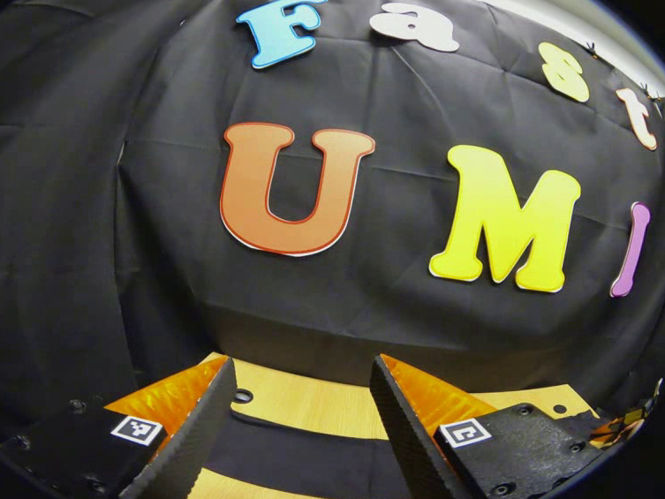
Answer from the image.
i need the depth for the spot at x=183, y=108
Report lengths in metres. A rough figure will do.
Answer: 0.49 metres
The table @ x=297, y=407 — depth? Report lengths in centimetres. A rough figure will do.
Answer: 48 centimetres
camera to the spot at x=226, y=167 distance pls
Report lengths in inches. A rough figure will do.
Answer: 20 inches
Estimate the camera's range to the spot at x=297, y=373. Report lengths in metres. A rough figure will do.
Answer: 0.59 metres
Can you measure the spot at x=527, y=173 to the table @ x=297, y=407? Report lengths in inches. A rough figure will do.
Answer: 28 inches
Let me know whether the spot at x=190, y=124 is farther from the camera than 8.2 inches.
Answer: Yes
